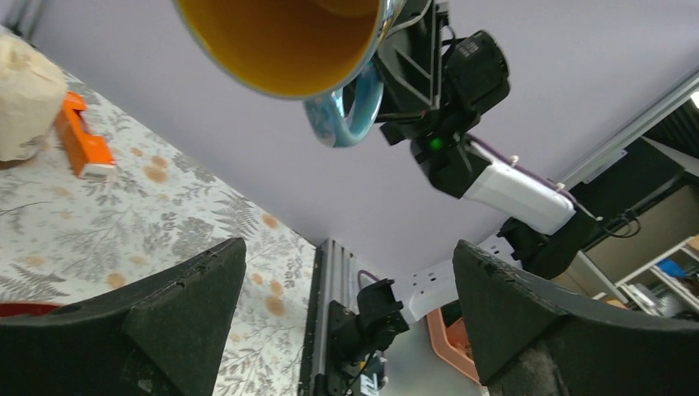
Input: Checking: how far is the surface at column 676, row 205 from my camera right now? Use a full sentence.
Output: From the viewpoint of this photo, the surface at column 676, row 205 is 3746 millimetres away.
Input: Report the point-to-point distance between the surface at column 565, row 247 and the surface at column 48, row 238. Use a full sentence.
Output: The direct distance between the surface at column 565, row 247 and the surface at column 48, row 238 works out to 649 millimetres.
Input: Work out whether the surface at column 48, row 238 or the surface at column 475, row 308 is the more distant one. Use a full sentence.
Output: Measured from the camera, the farther of the surface at column 48, row 238 and the surface at column 475, row 308 is the surface at column 48, row 238.
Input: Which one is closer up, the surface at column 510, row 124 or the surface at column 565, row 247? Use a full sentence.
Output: Comparing the surface at column 510, row 124 with the surface at column 565, row 247, the nearer to the camera is the surface at column 565, row 247.
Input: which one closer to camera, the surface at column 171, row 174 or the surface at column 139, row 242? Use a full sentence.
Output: Measured from the camera, the closer of the surface at column 171, row 174 and the surface at column 139, row 242 is the surface at column 139, row 242.
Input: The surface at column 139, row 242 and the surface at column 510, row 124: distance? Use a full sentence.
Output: The segment joining the surface at column 139, row 242 and the surface at column 510, row 124 has a length of 729 millimetres.
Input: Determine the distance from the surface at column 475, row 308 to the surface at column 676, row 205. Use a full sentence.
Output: A straight line from the surface at column 475, row 308 to the surface at column 676, row 205 would be 4995 millimetres long.
